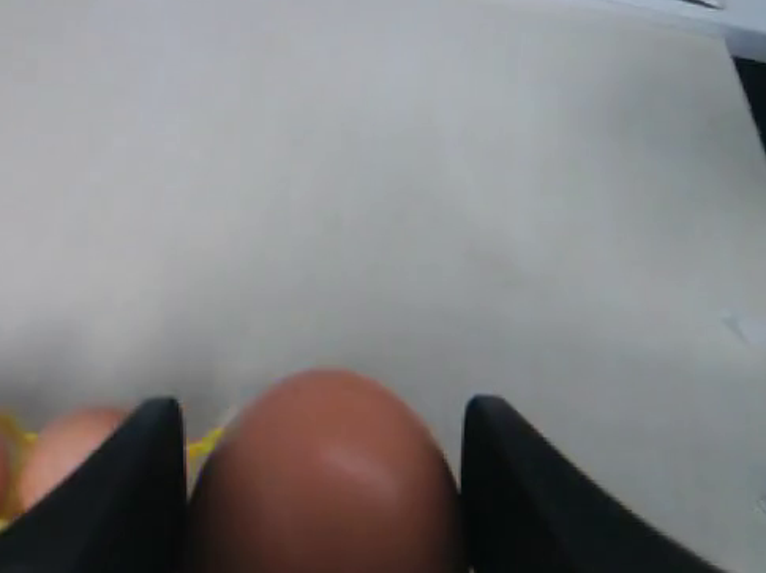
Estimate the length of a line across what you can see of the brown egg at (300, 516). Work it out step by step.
True size ≈ 3.8 cm
Edges: (188, 516), (458, 516)
Apparent size = 458 - 188 = 270 px
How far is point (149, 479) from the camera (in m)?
0.098
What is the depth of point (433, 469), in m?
0.111
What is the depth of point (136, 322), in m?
0.351
